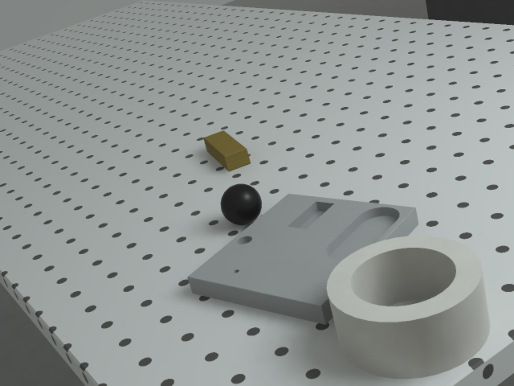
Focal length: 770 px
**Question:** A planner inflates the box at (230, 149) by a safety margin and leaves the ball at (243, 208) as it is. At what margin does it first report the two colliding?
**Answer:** 126 mm

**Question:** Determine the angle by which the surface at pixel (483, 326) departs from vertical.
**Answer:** 0°

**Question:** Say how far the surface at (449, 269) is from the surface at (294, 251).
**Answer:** 161 mm

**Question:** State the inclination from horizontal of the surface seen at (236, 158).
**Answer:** 90°

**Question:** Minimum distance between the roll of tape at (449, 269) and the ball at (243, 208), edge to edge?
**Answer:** 194 mm

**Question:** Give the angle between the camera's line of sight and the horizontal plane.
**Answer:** 24°

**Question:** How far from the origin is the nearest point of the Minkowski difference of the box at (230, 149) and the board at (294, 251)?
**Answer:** 154 mm

